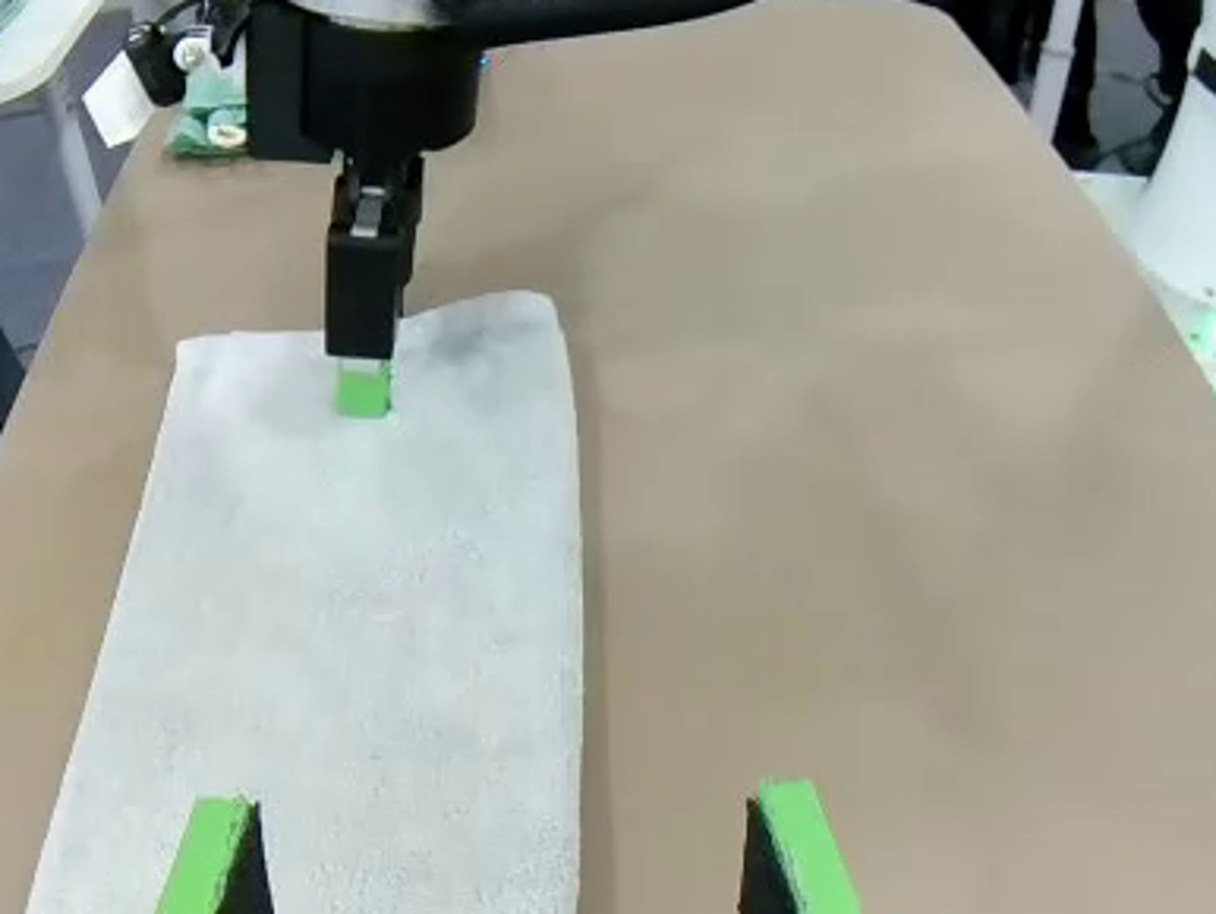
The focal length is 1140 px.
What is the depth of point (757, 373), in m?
0.514
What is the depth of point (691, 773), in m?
0.378
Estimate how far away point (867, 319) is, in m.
0.538
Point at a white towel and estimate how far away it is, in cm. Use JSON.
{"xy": [341, 644], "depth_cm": 42.0}
